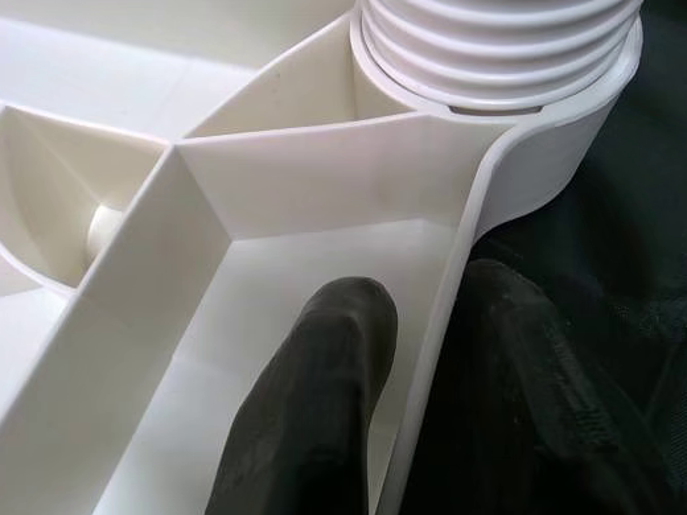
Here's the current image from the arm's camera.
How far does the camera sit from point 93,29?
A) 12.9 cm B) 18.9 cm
B
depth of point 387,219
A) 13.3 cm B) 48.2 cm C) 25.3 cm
A
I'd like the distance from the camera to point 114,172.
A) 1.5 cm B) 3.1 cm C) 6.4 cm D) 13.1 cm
D
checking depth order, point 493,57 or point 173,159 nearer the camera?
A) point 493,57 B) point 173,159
A
